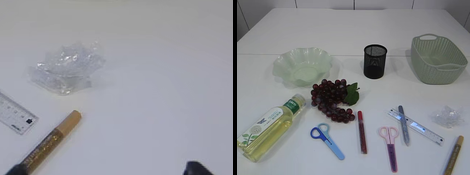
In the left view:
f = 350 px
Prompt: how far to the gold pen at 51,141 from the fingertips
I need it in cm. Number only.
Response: 25.6

